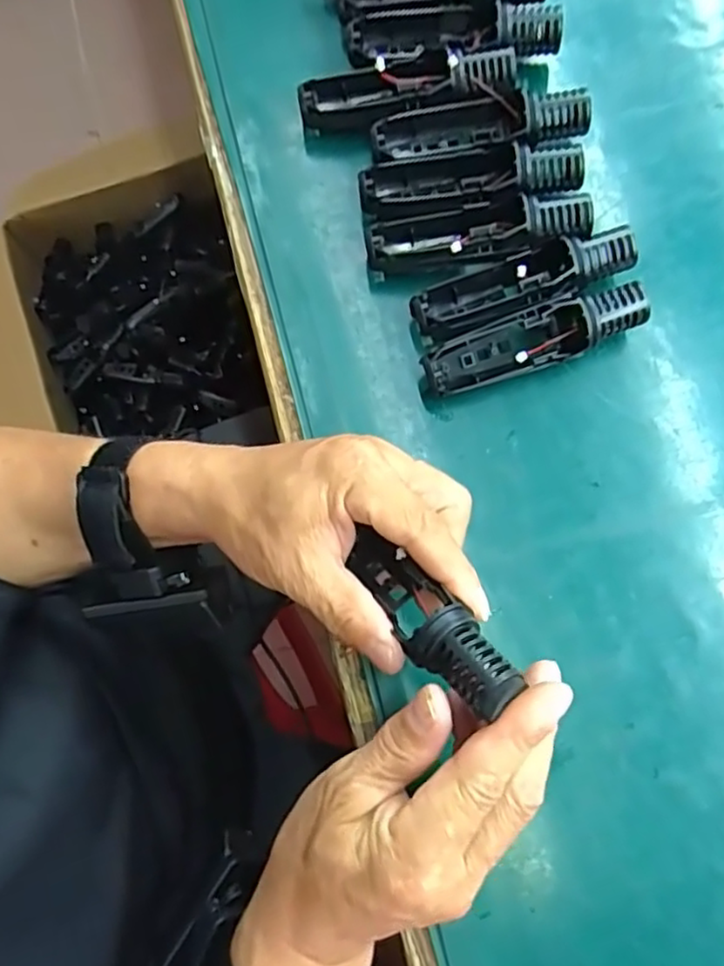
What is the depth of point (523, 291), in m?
0.352
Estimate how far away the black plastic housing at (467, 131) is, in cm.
38.1
